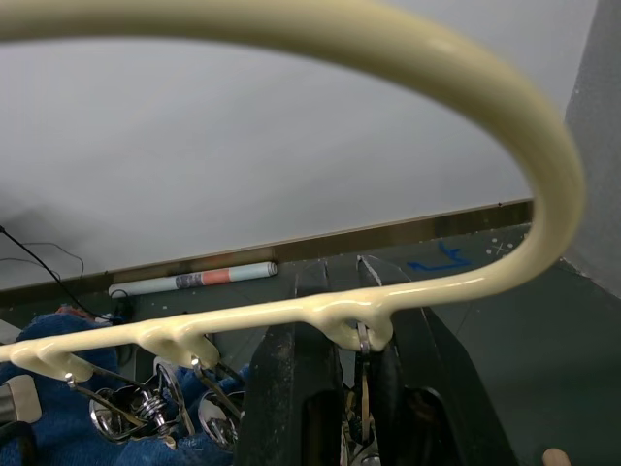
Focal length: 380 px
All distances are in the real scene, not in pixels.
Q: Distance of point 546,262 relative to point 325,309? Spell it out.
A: Four centimetres.
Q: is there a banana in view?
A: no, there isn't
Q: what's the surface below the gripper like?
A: a dark greenish-grey surface by a pale wall
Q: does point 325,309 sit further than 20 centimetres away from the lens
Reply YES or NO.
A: NO.
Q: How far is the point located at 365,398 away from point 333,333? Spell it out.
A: Two centimetres.
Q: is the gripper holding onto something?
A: yes, it is
